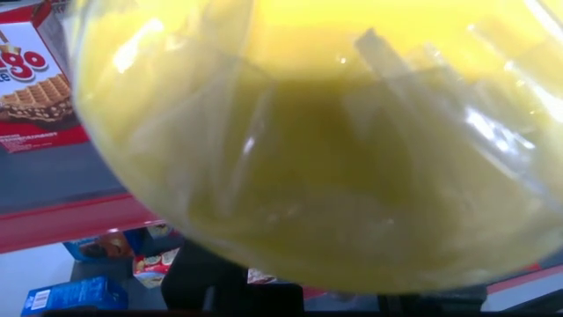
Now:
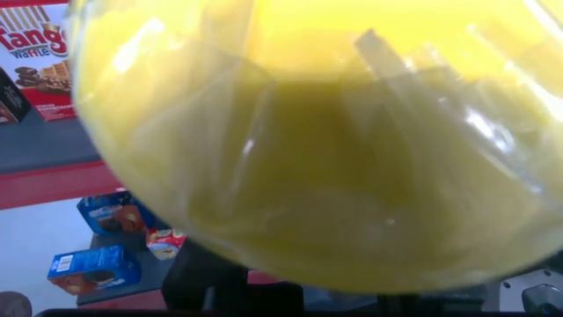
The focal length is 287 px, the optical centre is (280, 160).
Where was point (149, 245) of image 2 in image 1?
[136, 274]
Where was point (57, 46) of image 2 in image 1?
[19, 70]
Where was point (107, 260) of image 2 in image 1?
[89, 294]
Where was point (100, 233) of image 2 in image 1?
[82, 260]
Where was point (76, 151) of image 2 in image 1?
[45, 189]
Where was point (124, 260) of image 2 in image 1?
[108, 292]
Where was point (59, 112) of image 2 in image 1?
[26, 142]
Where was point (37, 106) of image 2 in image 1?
[0, 138]
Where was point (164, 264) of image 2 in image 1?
[153, 292]
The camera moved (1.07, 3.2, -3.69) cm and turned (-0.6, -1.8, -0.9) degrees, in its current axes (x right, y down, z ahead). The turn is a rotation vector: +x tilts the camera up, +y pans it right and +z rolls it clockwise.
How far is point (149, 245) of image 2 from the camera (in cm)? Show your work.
Match in image 1: (136, 274)
Lens distortion: small
Corrected for the turn = (136, 274) rotated by (0.6, 1.8, 0.9) degrees = (146, 267)
Parallax in y = 267 - 245 = 22 px
Pixels from centre = 267 - 160 = 107 px
Depth = (focal length * move down - pixels from centre * move ahead) / parallax = (287 * 3.2 - 107 * (-3.69)) / 22 = (918.4 - (-394.83)) / 22 = 1313.23 / 22 = 59.7 cm
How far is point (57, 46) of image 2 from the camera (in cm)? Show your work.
Match in image 1: (19, 70)
Lens distortion: small
Corrected for the turn = (19, 70) rotated by (0.6, 1.8, 0.9) degrees = (36, 65)
Parallax in x = 36 - 57 = -21 px
Pixels from centre = 36 - 280 = -244 px
Depth = (focal length * move right - pixels from centre * move ahead) / parallax = (287 * 1.07 - (-244) * (-3.69)) / (-21) = (307.09 - 900.36) / (-21) = -593.27 / (-21) = 28.3 cm
